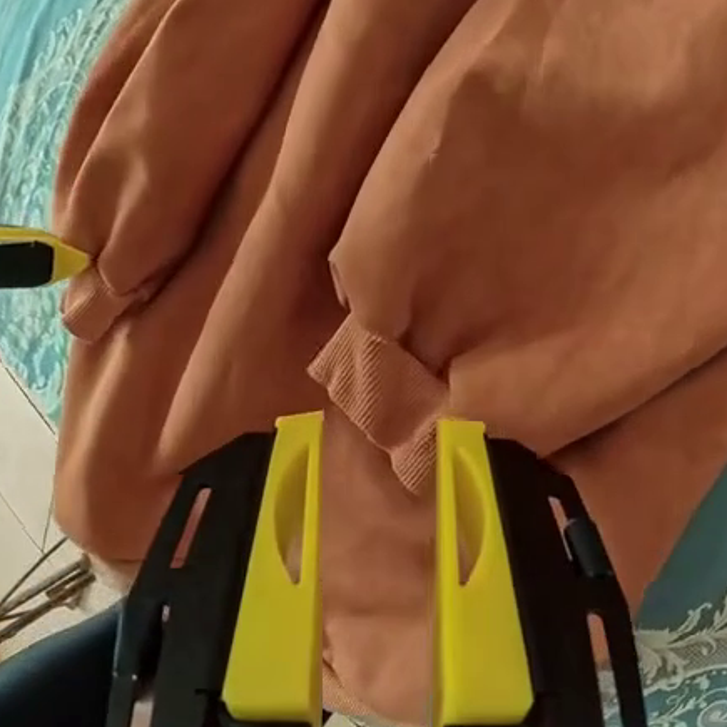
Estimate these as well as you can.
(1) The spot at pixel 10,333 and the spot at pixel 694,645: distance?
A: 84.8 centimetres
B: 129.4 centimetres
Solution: A
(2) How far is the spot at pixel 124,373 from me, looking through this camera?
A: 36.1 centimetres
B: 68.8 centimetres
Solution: A
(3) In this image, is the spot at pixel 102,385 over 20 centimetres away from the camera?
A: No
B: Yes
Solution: B
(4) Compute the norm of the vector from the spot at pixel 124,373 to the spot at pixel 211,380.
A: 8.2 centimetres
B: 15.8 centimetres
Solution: A
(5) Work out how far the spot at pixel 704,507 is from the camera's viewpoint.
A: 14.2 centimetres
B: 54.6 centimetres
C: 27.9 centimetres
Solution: C
